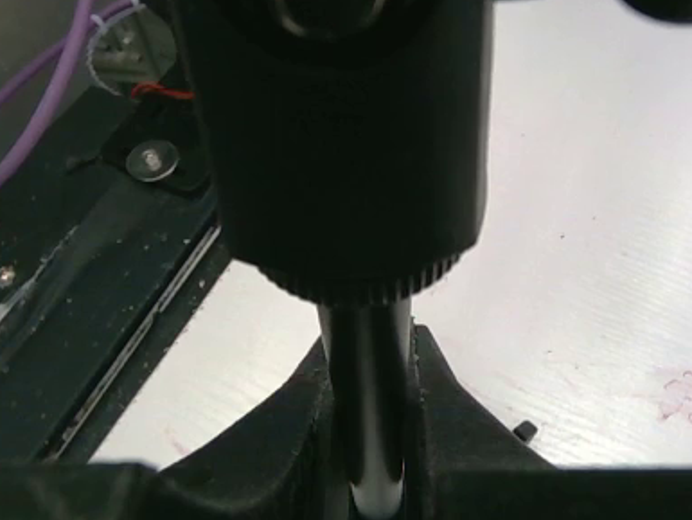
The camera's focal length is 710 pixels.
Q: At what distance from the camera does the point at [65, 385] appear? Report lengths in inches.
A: 14.3
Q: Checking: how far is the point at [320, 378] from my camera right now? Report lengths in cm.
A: 11.3
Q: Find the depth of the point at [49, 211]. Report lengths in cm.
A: 41.4
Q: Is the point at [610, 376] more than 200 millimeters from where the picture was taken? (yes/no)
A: yes
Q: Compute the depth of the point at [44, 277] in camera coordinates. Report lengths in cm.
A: 39.2
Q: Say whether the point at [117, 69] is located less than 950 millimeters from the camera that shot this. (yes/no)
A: yes
